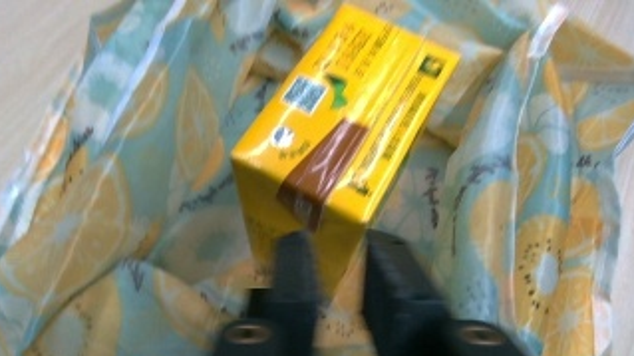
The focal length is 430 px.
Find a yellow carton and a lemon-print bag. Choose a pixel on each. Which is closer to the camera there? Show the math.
Yellow carton: pixel (346, 128), depth ≈ 11.5 cm
Lemon-print bag: pixel (108, 239), depth ≈ 13.6 cm
Depths: 11.5 < 13.6
Answer: yellow carton
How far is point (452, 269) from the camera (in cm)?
15.4
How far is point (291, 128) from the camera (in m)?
0.115
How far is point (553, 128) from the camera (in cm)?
18.2
